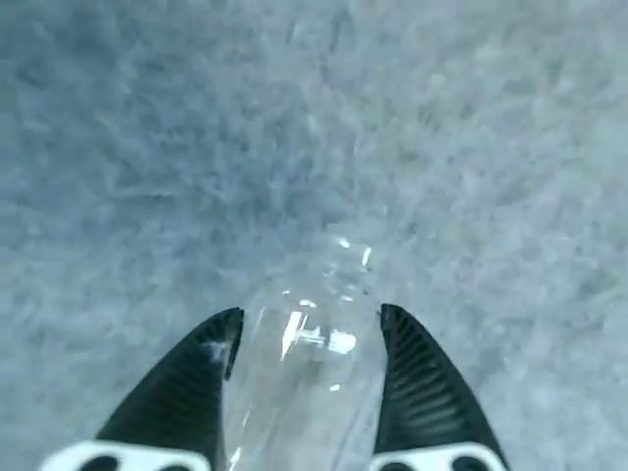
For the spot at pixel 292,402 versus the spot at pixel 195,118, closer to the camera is the spot at pixel 195,118.
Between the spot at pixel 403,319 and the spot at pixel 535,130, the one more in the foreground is the spot at pixel 403,319.
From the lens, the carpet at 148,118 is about 122 mm away.
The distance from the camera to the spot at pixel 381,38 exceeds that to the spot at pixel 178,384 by 40 mm.
